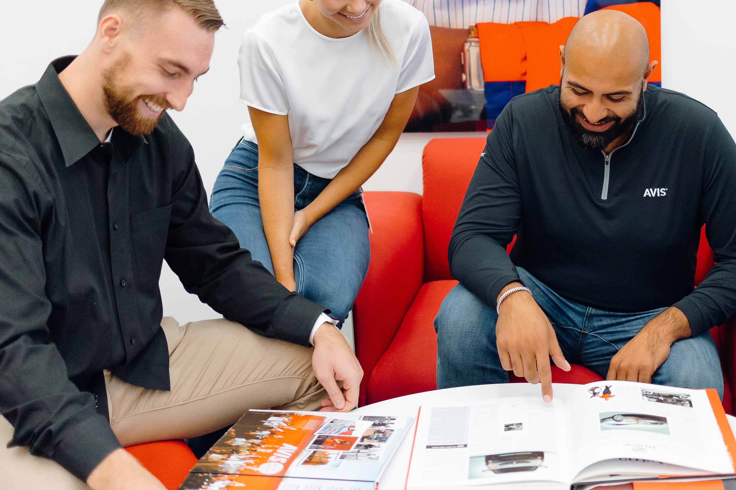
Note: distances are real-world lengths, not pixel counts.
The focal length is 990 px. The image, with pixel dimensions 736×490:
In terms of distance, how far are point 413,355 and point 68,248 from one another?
2.91ft

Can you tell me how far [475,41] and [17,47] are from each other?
151 cm

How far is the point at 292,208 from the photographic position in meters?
2.42

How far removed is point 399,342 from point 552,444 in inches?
36.6

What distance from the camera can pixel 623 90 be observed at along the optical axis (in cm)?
200

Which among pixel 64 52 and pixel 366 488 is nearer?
pixel 366 488

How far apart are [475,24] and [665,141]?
1.09 metres

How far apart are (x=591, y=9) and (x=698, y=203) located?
105 cm

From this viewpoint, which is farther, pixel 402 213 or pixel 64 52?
pixel 64 52

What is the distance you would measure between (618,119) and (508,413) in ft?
2.49

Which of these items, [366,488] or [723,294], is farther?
[723,294]

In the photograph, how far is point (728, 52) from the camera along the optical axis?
3030 mm

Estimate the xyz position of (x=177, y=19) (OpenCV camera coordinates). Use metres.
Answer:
(-0.30, -0.37, 1.69)

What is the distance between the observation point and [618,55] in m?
1.97

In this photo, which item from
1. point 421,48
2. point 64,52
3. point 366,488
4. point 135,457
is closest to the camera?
point 366,488

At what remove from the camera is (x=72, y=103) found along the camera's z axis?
5.72ft

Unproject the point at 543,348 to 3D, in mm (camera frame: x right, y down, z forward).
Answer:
(324, 191, 1805)

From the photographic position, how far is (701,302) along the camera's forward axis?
2.04 metres

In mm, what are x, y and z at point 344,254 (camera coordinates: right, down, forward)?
(-54, 23, 2378)

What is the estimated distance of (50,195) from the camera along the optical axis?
1.67 metres

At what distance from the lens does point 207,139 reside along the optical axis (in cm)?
340

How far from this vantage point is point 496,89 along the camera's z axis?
3.13 metres

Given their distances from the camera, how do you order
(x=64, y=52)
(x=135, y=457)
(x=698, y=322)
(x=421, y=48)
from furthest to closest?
(x=64, y=52) → (x=421, y=48) → (x=698, y=322) → (x=135, y=457)
